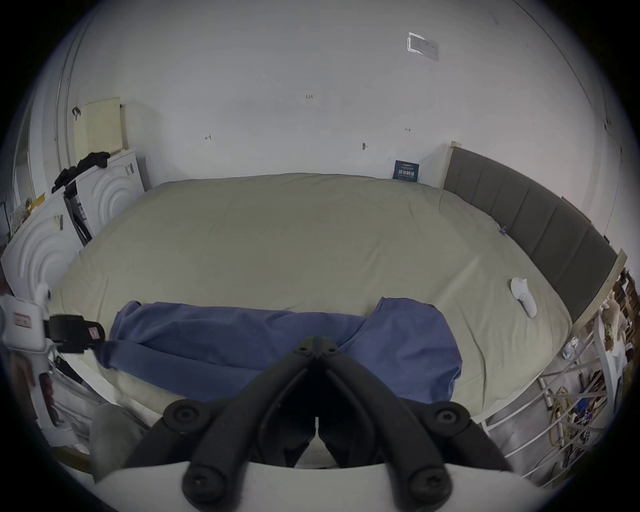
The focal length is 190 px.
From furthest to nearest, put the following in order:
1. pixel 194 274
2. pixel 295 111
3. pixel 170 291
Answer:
pixel 295 111
pixel 194 274
pixel 170 291

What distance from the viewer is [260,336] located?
0.828 feet

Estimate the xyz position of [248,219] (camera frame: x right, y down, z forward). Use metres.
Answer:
(-0.228, -0.117, 0.566)

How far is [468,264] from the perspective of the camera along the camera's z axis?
431mm

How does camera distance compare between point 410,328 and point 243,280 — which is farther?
point 243,280

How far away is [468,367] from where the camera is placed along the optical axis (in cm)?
22.7

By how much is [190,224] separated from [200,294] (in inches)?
13.31

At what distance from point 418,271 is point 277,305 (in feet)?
1.068

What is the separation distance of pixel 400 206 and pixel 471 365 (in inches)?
24.19

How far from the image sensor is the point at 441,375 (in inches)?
6.94

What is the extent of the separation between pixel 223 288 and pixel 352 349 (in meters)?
0.276

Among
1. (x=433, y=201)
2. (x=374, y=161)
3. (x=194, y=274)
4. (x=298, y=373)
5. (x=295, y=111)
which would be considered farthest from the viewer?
(x=374, y=161)

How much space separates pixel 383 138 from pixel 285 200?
77.7 cm

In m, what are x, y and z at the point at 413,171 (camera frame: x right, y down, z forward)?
(0.624, -0.569, 1.089)

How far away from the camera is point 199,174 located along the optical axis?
3.471ft

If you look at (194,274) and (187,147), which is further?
(187,147)

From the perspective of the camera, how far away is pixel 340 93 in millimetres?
807

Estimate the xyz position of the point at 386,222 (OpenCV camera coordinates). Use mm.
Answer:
(215, -111, 583)

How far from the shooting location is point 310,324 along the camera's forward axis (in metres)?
0.266

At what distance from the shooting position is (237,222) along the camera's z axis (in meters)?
0.551

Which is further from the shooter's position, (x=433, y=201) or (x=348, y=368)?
(x=433, y=201)

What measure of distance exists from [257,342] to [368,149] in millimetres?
1162

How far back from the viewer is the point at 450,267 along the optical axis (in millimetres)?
424
